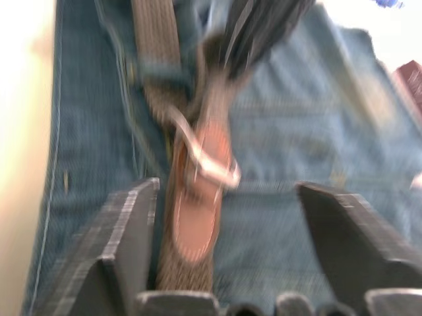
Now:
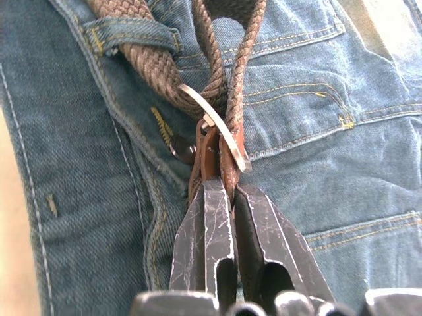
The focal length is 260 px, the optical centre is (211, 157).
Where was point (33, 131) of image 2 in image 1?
moved
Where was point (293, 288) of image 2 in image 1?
on the gripper
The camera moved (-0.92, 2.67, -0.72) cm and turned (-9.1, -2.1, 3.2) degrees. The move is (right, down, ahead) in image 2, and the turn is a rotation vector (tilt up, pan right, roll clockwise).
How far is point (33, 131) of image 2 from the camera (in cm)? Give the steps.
In image 1: it moved, so can't triangulate
Estimated depth ≈ 10.0 cm
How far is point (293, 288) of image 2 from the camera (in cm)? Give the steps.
In image 1: it moves with the camera, so can't triangulate
Estimated depth ≈ 5.5 cm
